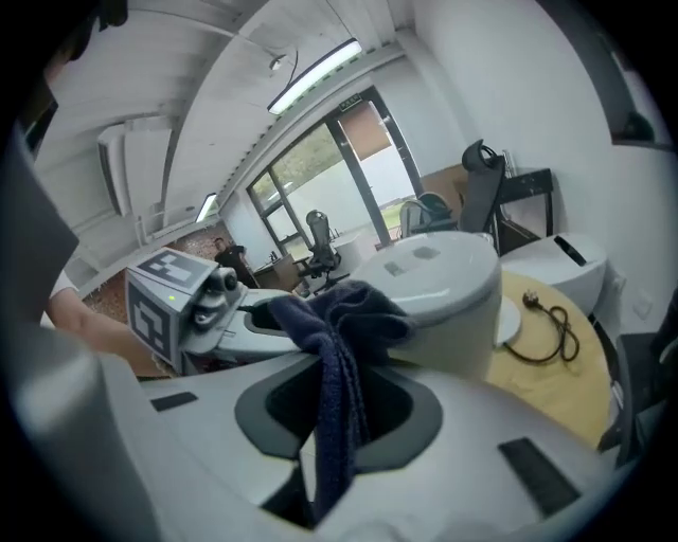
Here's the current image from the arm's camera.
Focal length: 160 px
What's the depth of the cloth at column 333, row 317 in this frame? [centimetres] 10.1 cm from the camera.
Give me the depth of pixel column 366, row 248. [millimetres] It's 2452 mm away.
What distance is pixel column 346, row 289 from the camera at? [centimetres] Looks like 10.8 cm.
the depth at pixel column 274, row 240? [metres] About 3.772 m from the camera.
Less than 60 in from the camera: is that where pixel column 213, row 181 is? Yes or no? no
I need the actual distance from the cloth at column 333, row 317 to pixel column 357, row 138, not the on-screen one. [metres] That's roughly 2.832 m.
